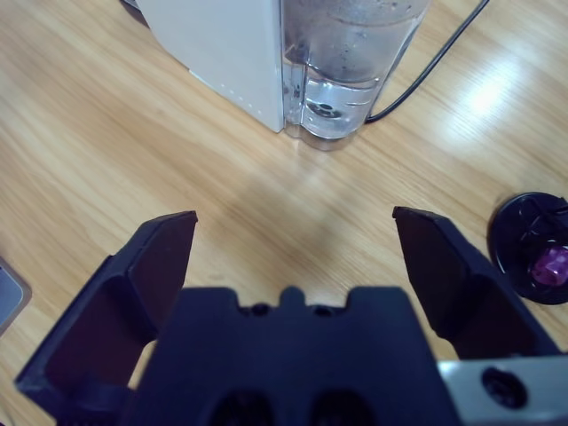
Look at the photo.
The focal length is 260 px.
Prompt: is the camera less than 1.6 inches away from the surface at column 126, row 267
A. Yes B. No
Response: B.

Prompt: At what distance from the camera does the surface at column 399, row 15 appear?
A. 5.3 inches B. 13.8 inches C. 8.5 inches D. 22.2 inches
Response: A.

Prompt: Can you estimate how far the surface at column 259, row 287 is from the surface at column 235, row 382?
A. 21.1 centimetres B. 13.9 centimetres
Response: A.

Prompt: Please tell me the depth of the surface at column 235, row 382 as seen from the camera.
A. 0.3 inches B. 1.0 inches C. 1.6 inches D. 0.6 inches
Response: C.

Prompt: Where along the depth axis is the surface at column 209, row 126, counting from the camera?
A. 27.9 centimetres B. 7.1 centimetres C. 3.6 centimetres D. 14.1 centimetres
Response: A.

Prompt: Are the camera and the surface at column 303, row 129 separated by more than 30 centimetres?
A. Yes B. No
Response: B.

